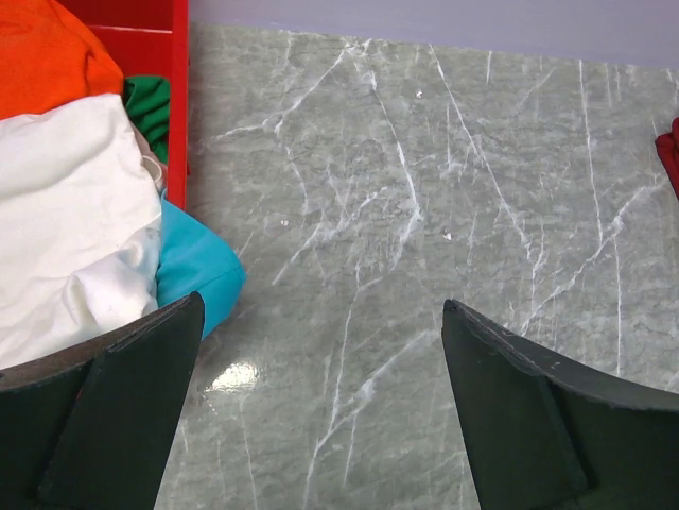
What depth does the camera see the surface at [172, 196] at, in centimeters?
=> 32.8
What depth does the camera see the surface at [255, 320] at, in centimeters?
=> 38.0
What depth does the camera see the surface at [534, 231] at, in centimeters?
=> 47.8
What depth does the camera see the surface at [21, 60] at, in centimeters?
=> 34.5
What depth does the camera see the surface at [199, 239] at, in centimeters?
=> 29.6
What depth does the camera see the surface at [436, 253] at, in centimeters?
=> 44.2
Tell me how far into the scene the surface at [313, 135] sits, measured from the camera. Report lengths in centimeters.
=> 47.0
